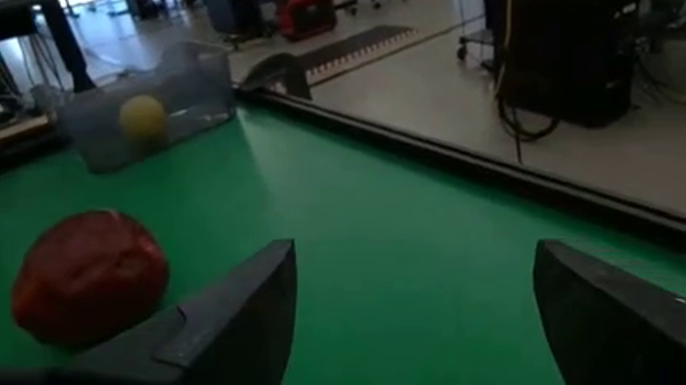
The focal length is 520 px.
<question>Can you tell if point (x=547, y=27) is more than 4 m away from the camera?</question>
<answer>no</answer>
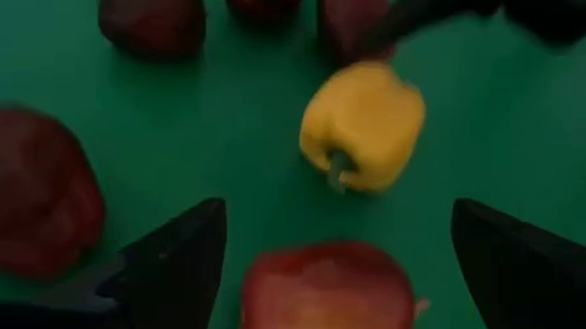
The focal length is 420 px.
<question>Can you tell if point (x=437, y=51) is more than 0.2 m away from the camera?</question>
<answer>yes</answer>
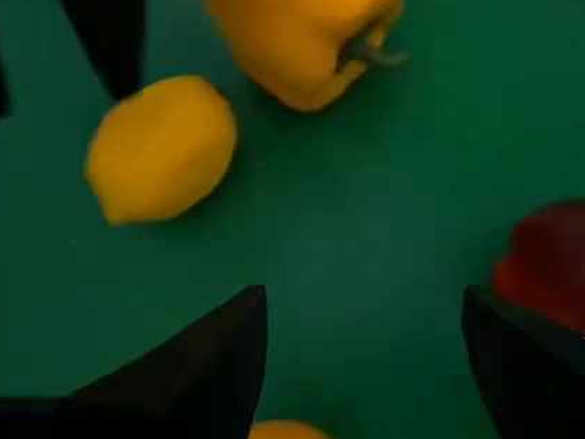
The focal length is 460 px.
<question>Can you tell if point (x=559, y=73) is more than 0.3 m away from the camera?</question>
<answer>no</answer>
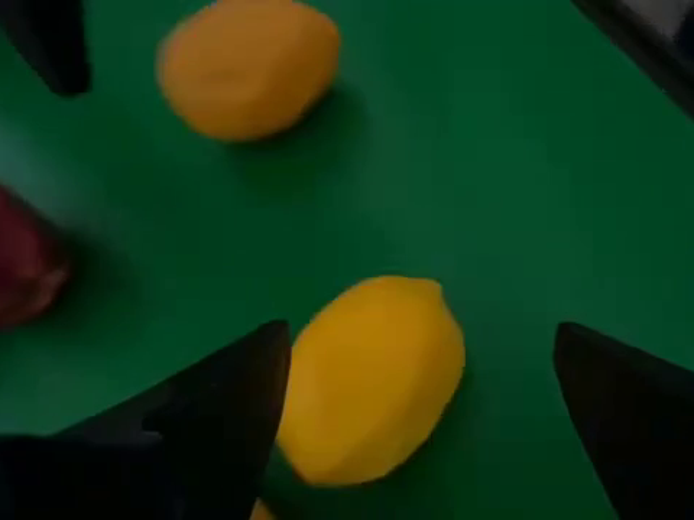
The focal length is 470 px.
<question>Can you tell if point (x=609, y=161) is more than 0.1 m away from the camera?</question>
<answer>yes</answer>
